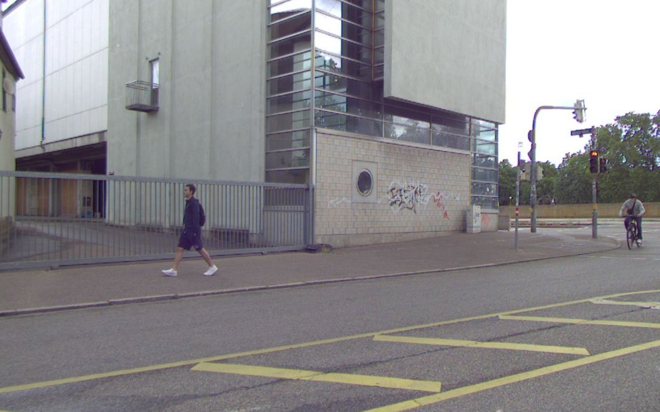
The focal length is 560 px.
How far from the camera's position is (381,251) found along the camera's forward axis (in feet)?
51.4

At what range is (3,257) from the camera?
43.0 ft

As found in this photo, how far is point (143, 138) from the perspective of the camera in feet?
81.3

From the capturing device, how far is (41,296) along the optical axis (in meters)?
8.68

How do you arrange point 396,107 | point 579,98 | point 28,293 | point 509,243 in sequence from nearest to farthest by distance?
1. point 28,293
2. point 509,243
3. point 396,107
4. point 579,98

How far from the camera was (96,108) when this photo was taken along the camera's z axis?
104 feet

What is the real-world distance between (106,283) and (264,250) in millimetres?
6472

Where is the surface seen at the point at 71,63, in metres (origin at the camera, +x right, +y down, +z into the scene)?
(-15.99, -8.47, 34.12)

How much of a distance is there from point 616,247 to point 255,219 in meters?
11.1

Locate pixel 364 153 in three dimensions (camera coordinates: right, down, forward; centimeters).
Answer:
(119, -174, 1944)

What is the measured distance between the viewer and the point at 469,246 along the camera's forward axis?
56.0ft

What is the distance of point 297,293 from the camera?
9.09 metres

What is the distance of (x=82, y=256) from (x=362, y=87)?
11718 millimetres

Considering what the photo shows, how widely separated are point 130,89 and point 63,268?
16273mm

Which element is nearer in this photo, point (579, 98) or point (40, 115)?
point (579, 98)

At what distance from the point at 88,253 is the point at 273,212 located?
6.37m

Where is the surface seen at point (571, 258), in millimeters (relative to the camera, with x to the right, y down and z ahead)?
(5899, 1241, 13830)

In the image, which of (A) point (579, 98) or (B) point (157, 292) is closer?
(B) point (157, 292)

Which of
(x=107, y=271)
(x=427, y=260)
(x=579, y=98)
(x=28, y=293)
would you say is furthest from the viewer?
(x=579, y=98)

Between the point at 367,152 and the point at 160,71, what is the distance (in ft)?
33.7

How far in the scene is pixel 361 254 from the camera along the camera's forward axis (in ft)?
49.8

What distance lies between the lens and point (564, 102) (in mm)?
29338

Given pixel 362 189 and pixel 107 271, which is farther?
pixel 362 189
